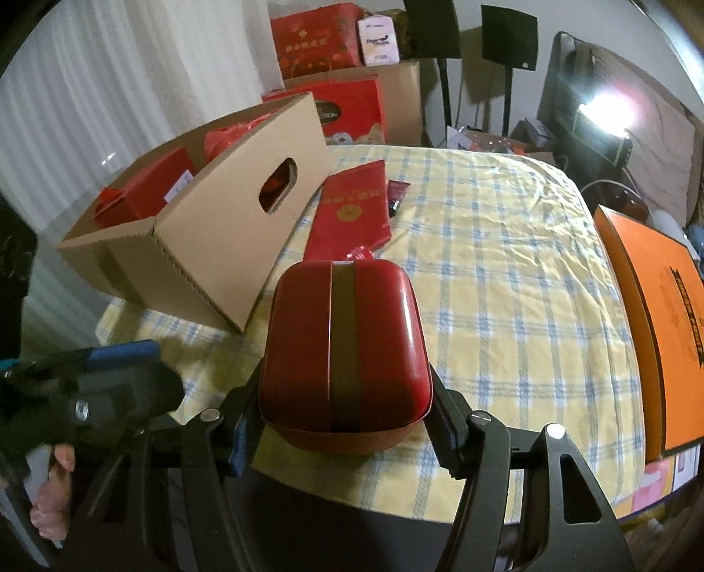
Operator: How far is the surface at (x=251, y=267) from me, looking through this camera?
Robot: 20.1 cm
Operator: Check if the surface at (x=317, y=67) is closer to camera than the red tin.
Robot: nope
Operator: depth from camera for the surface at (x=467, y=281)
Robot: 19.7 cm
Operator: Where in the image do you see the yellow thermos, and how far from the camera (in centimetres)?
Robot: no yellow thermos in this image
